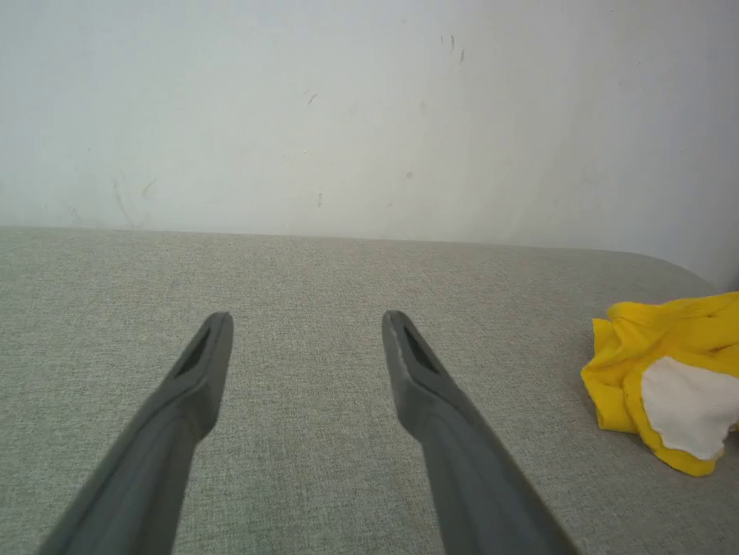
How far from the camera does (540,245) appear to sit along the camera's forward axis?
0.707 meters

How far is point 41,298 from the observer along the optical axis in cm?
23.3

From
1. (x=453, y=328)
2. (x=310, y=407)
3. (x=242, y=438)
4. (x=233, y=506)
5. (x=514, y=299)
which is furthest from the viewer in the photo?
(x=514, y=299)

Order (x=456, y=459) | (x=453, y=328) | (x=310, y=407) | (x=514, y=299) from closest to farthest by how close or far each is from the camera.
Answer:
(x=456, y=459), (x=310, y=407), (x=453, y=328), (x=514, y=299)

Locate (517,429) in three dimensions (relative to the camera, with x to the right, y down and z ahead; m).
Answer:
(0.083, 0.086, 0.230)

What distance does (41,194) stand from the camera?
0.422 m

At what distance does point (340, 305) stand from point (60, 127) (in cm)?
39.7

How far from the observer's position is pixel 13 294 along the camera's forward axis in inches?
9.07

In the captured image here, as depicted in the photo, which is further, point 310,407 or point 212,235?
point 212,235

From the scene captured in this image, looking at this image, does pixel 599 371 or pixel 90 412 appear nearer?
pixel 90 412

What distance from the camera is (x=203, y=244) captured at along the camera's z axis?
0.347 m

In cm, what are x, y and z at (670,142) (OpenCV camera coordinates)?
(48.2, -21.8, 65.2)

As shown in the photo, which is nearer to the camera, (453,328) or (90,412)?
(90,412)

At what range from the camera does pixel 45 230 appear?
0.322m

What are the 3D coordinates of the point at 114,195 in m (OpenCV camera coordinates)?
(-0.327, -0.105, 0.449)

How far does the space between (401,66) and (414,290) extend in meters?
0.296

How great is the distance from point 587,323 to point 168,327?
1.100 ft

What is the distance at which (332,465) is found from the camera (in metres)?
0.184

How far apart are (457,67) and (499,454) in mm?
517

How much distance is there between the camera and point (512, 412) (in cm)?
24.0

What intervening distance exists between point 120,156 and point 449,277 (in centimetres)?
41.0

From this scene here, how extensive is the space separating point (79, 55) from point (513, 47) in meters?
0.508

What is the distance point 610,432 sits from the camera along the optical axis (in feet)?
0.809
